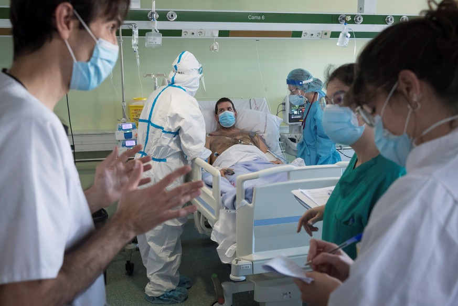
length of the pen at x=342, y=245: 5.2in
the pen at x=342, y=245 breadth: 0.3in
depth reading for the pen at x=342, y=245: 47.5in
